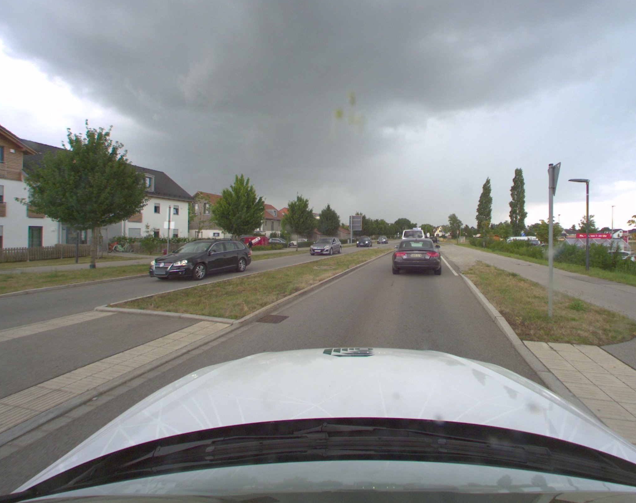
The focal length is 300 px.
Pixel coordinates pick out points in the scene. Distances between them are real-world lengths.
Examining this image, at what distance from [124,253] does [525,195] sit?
74.7m

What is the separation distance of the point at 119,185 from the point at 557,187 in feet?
56.5

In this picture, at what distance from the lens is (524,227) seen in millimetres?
65430

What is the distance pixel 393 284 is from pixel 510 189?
240 feet

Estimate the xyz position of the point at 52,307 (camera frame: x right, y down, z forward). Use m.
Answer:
(-5.83, 1.19, 7.39)

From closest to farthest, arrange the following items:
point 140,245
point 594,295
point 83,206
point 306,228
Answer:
point 594,295 < point 83,206 < point 140,245 < point 306,228

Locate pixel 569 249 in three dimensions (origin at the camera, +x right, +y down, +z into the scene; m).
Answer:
(18.10, -0.12, 20.35)

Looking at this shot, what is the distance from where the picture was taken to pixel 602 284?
8998mm

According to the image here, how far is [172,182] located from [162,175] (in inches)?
56.7

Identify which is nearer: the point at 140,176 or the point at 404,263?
the point at 404,263

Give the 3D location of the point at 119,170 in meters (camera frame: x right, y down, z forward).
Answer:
(-9.37, -3.82, 15.16)

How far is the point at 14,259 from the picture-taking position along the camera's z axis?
2165 centimetres

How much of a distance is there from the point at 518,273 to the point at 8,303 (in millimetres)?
15001

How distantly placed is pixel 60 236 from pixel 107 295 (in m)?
24.8

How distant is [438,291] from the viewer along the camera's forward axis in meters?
7.89

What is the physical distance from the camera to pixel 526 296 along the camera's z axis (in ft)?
21.9

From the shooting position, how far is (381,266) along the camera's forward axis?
14649 millimetres

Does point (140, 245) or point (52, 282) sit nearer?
point (52, 282)

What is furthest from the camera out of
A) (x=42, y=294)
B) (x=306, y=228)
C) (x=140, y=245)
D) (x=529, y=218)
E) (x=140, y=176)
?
(x=529, y=218)

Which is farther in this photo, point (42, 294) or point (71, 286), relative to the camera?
point (71, 286)

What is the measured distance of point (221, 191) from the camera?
2581 cm

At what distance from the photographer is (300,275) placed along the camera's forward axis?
446 inches

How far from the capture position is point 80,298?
839 centimetres
